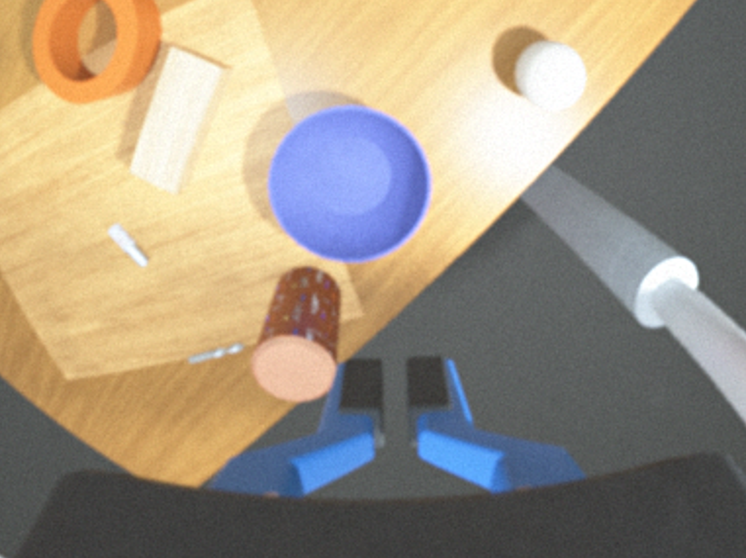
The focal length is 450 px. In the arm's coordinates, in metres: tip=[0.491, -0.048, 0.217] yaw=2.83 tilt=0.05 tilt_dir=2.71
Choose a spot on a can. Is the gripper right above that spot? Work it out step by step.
Can: at (300, 335)
Where the gripper would land: (372, 141)
Offset right in the image ≈ -0.060 m
Offset up in the image ≈ -0.118 m
Image right, in the arm's axes = (cos(yaw), sin(yaw)) = (cos(2.83), sin(2.83)) = (-0.952, 0.307)
Image up, in the arm's axes = (-sin(yaw), cos(yaw)) = (-0.307, -0.952)
Move = offset right × image right + offset up × image up = -0.060 × (-0.952, 0.307) + (-0.118) × (-0.307, -0.952) = (0.093, 0.094) m
New position = tip + move = (0.491, -0.048) + (0.093, 0.094) = (0.584, 0.046) m
Length of the move = √(0.093² + 0.094²) = 0.132 m
Lined up (within 0.02 m)? 0.132 ≥ 0.02, so no
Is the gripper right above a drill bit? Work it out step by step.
Drill bit: at (216, 353)
Where the gripper would land: (372, 141)
Offset right in the image ≈ -0.181 m
Offset up in the image ≈ -0.219 m
Image right, in the arm's axes = (cos(yaw), sin(yaw)) = (cos(2.83), sin(2.83)) = (-0.952, 0.307)
Image up, in the arm's axes = (-sin(yaw), cos(yaw)) = (-0.307, -0.952)
Move = offset right × image right + offset up × image up = -0.181 × (-0.952, 0.307) + (-0.219) × (-0.307, -0.952) = (0.240, 0.153) m
New position = tip + move = (0.491, -0.048) + (0.240, 0.153) = (0.731, 0.105) m
Length of the move = √(0.240² + 0.153²) = 0.285 m
Lined up (within 0.02 m)? 0.285 ≥ 0.02, so no
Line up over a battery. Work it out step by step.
Battery: at (130, 245)
Where the gripper would land: (372, 141)
Offset right in the image ≈ -0.246 m
Offset up in the image ≈ -0.085 m
Image right, in the arm's axes = (cos(yaw), sin(yaw)) = (cos(2.83), sin(2.83)) = (-0.952, 0.307)
Image up, in the arm's axes = (-sin(yaw), cos(yaw)) = (-0.307, -0.952)
Move = offset right × image right + offset up × image up = -0.246 × (-0.952, 0.307) + (-0.085) × (-0.307, -0.952) = (0.260, 0.005) m
New position = tip + move = (0.491, -0.048) + (0.260, 0.005) = (0.751, -0.043) m
Length of the move = √(0.260² + 0.005²) = 0.260 m
Lined up before the move (within 0.02 m)? 0.260 ≥ 0.02, so no
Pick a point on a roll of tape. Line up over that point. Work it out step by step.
Roll of tape: at (65, 28)
Where the gripper would land: (372, 141)
Offset right in the image ≈ -0.273 m
Offset up in the image ≈ 0.133 m
Image right, in the arm's axes = (cos(yaw), sin(yaw)) = (cos(2.83), sin(2.83)) = (-0.952, 0.307)
Image up, in the arm's axes = (-sin(yaw), cos(yaw)) = (-0.307, -0.952)
Move = offset right × image right + offset up × image up = -0.273 × (-0.952, 0.307) + 0.133 × (-0.307, -0.952) = (0.219, -0.210) m
New position = tip + move = (0.491, -0.048) + (0.219, -0.210) = (0.710, -0.258) m
Length of the move = √(0.219² + (-0.210)²) = 0.303 m
Lined up before the move (within 0.02 m)? 0.303 ≥ 0.02, so no
